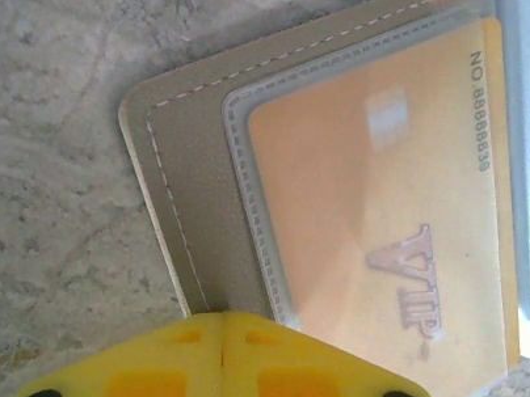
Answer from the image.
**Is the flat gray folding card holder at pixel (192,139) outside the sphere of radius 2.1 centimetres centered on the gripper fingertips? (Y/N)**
Y

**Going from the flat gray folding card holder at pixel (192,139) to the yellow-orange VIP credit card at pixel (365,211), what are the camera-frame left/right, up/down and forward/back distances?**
3.2 centimetres right, 1.3 centimetres down and 1.6 centimetres forward

